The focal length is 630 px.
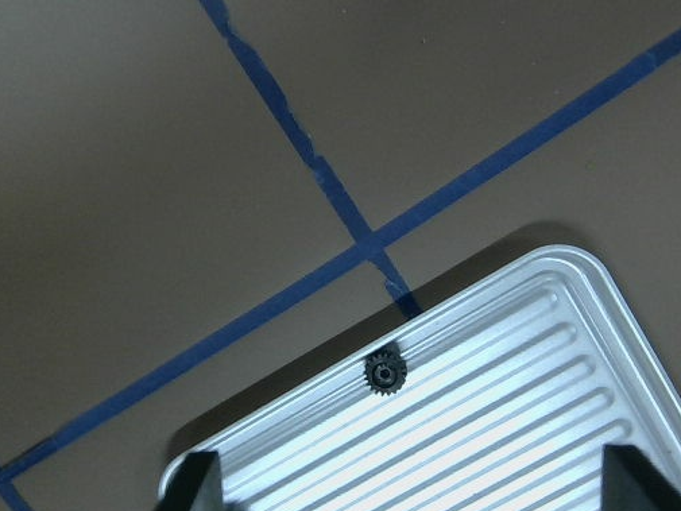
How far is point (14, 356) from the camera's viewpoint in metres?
0.34

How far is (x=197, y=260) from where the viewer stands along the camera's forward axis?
0.33m

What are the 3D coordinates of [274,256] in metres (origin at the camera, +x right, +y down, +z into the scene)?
(-0.034, 0.001, 0.322)

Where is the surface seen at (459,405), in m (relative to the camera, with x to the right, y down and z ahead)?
(0.062, 0.078, 0.328)

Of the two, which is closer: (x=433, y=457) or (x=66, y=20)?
(x=66, y=20)

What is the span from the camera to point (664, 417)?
0.32 metres

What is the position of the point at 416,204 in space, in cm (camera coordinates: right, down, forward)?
(3.8, -2.6, 31.3)

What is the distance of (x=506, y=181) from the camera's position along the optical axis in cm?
30.9

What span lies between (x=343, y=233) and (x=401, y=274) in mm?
36

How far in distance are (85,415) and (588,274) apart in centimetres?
27.2

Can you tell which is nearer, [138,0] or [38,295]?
[138,0]

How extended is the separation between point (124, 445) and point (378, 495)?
139 mm

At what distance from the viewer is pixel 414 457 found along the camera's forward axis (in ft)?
1.10

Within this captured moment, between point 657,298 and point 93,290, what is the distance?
28.9 centimetres

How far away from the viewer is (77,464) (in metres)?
0.35

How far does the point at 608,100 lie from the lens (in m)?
0.30

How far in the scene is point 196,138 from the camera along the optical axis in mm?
314

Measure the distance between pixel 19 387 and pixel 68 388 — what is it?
2.6cm

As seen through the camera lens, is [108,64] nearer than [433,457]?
Yes

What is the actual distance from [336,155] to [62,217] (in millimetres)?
143

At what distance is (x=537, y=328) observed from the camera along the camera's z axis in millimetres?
318
